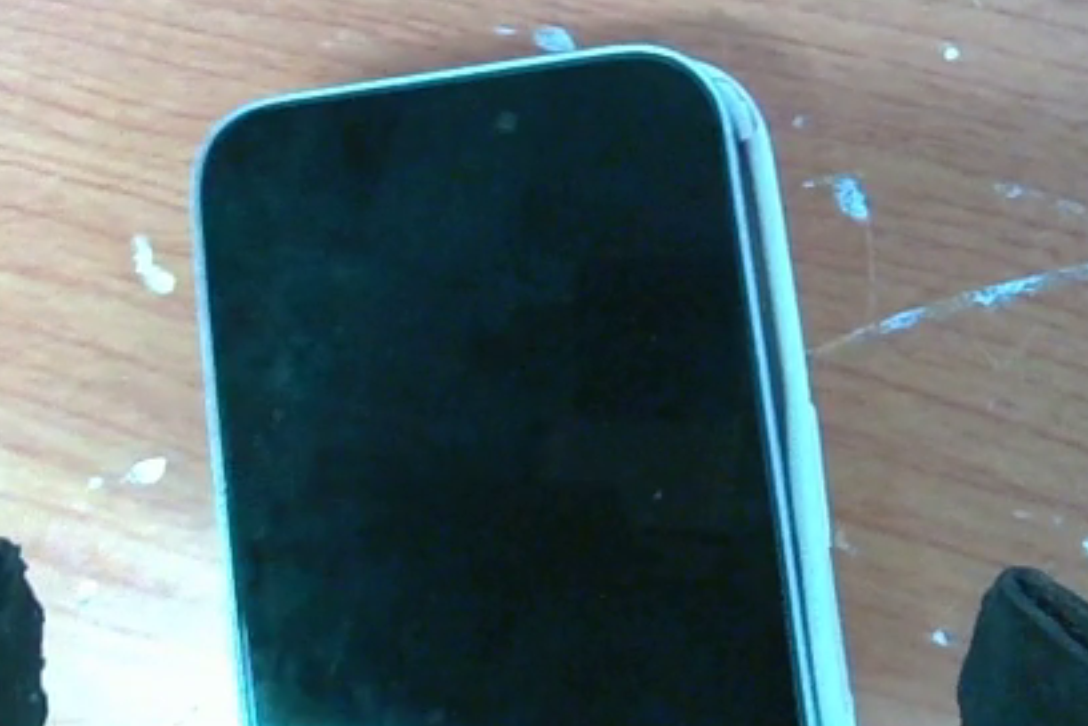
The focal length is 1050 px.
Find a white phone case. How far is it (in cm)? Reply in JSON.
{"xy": [793, 409], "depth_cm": 13.2}
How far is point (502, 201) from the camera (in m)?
0.133
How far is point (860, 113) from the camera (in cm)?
14.6
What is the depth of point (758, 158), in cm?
14.0
